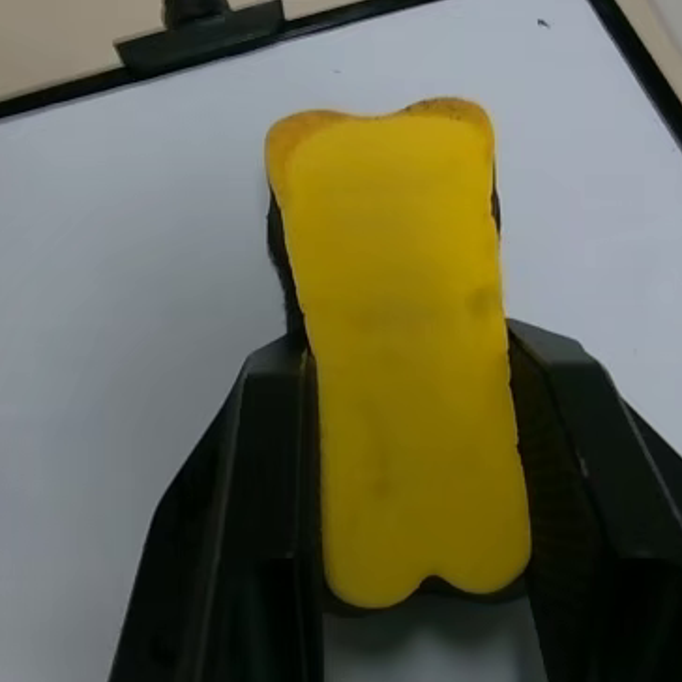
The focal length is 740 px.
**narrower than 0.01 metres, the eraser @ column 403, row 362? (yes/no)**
no

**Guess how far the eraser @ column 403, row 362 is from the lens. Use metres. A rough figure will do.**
0.09 metres

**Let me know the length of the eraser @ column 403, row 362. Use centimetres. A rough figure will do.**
6 centimetres

